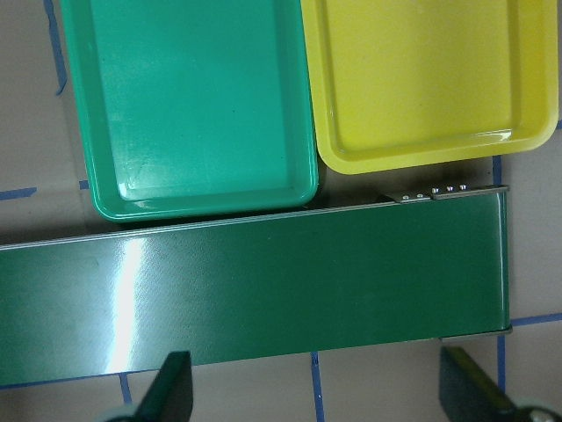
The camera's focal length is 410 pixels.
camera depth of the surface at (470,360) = 13.2 cm
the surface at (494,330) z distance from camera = 44.1 cm
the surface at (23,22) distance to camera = 44.5 cm
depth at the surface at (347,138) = 46.8 cm
